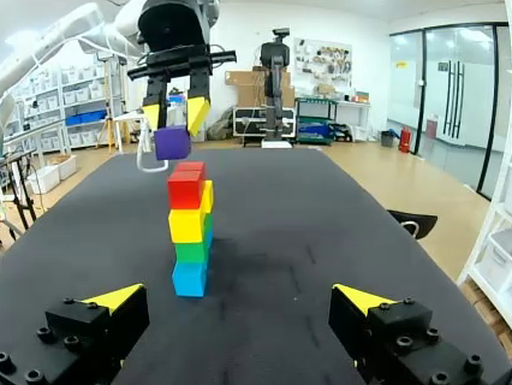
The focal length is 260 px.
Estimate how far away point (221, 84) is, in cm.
408.1
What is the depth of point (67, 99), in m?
3.60
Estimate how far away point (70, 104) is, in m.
3.64
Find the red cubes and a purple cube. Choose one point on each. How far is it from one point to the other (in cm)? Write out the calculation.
Red cubes: at (186, 185), depth ≈ 23.6 cm
Purple cube: at (171, 141), depth ≈ 23.2 cm
Gap across the image ≈ 4.6 cm
Depth gap = 23.6 - 23.2 = 0.4 cm
Total distance = √(gap across the image² + depth gap²) = √(4.6² + 0.4²) = 4.6 cm
